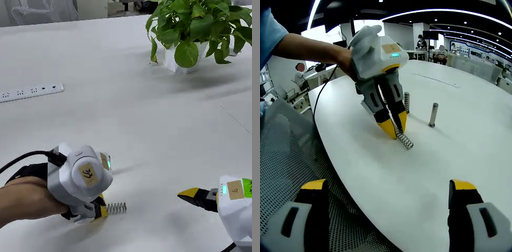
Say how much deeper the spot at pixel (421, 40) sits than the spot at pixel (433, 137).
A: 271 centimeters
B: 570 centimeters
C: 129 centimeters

A

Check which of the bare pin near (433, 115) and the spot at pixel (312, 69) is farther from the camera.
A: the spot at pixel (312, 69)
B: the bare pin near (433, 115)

A

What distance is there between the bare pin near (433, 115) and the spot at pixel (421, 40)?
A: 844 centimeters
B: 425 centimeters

B

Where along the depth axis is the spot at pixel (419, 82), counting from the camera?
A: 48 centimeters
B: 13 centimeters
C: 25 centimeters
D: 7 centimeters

A

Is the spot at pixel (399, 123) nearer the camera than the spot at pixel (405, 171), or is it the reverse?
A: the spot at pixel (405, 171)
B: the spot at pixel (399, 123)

A

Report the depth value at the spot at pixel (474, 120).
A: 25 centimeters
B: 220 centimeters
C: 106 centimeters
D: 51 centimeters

A

